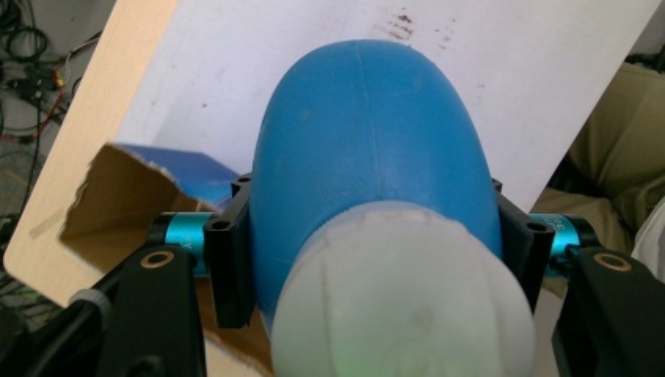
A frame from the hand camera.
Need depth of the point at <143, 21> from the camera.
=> 0.436 metres.
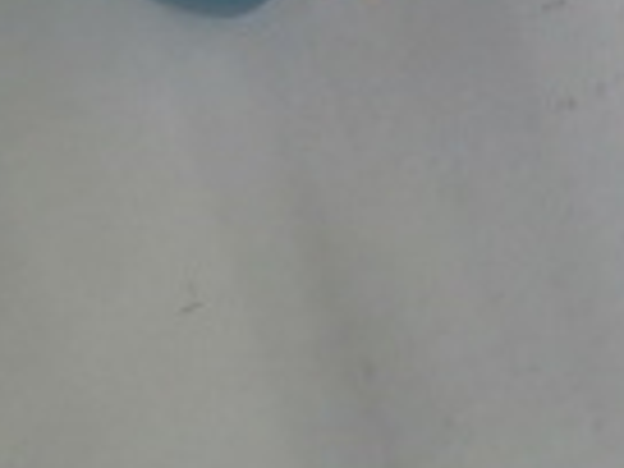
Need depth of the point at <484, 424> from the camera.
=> 0.294 metres.
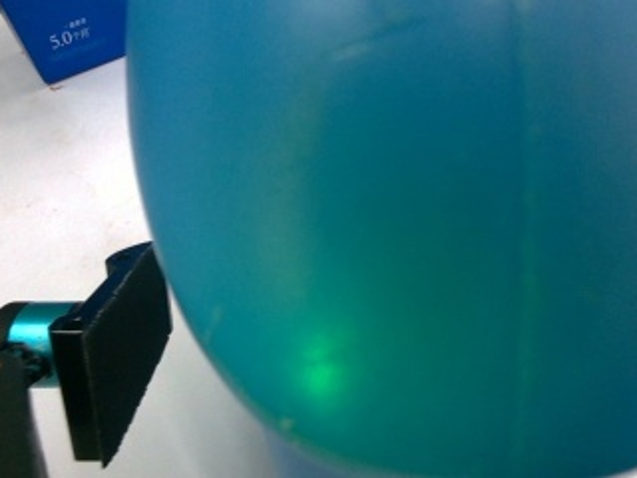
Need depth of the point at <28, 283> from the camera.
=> 0.210 metres.
